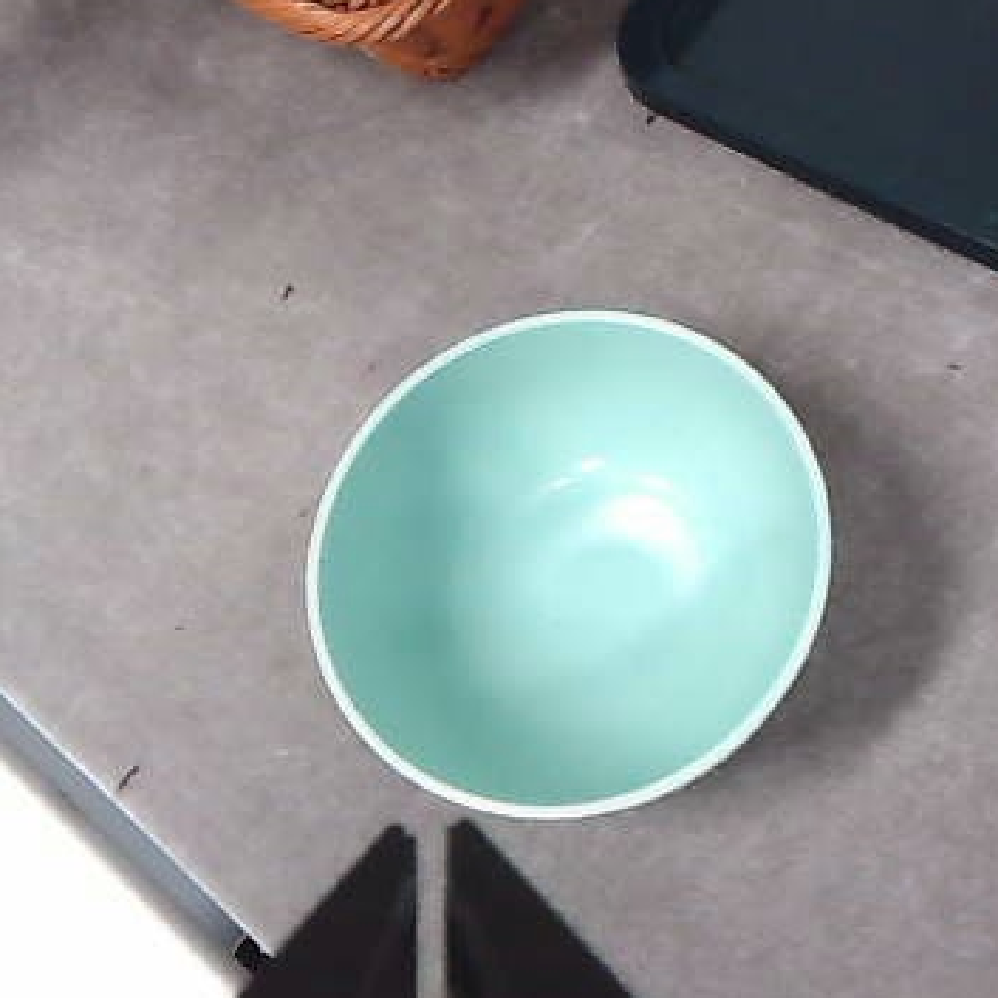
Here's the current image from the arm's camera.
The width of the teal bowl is 12.3 cm.
